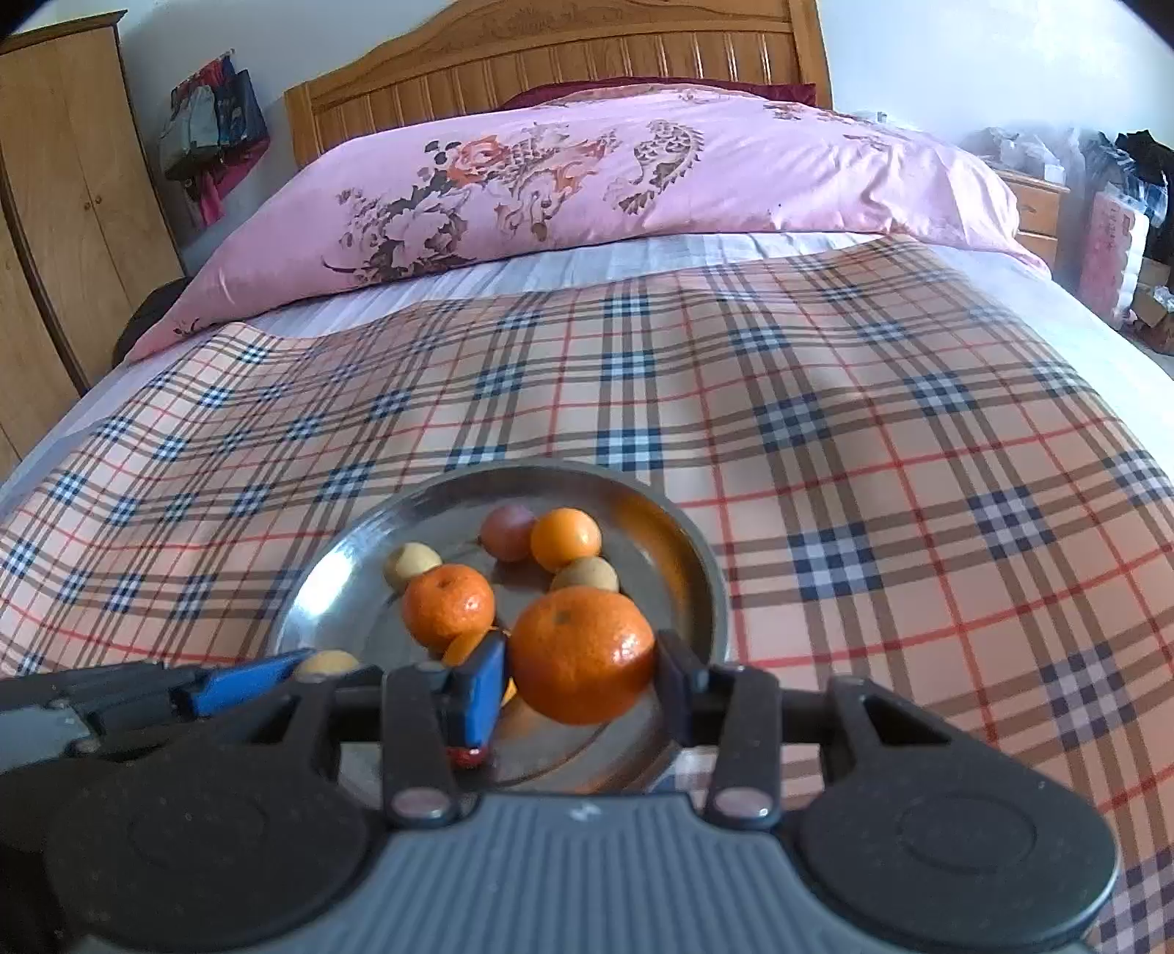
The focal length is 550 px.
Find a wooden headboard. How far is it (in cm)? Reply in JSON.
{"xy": [483, 51], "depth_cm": 137.0}
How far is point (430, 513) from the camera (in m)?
0.301
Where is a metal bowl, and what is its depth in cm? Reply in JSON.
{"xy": [344, 604], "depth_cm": 27.0}
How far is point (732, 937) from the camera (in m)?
0.037
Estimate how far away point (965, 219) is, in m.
0.663
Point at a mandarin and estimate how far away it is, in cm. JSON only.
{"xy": [580, 647], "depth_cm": 12.6}
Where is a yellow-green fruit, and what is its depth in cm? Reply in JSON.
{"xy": [588, 571], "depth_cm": 24.2}
